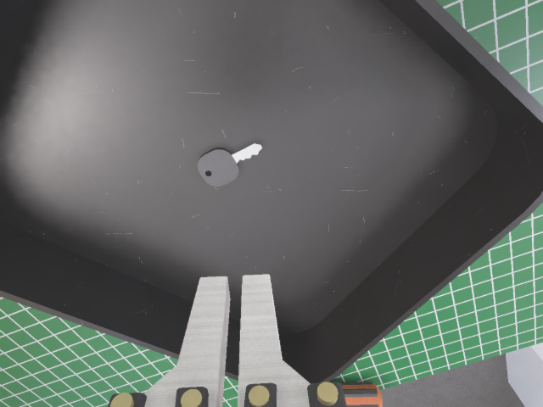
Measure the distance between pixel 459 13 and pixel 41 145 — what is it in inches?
9.78

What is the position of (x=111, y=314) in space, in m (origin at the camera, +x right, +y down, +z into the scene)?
(-0.105, 0.072, 0.236)

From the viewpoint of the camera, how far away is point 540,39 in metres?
0.20

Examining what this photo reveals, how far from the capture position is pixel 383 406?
191.3 centimetres

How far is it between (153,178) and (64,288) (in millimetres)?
90

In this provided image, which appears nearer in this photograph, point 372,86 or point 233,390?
point 372,86

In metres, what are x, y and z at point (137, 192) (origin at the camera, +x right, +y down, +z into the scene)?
(-0.087, -0.007, 0.234)

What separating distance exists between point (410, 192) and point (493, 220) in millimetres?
52

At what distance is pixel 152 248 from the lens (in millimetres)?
257

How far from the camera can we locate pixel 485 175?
0.23 metres

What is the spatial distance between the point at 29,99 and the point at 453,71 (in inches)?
9.46

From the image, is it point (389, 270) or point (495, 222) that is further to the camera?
point (389, 270)

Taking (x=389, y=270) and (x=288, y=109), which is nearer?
(x=288, y=109)

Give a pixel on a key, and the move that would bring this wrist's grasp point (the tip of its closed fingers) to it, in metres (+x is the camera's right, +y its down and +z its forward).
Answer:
(224, 164), offset (-0.018, -0.052, 0.107)

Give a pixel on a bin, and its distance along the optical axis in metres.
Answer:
(324,191), 0.243 metres

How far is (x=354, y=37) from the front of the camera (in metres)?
0.20

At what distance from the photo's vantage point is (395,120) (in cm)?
22.1

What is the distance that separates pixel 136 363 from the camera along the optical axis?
12.78 inches

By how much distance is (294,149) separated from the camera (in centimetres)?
22.6
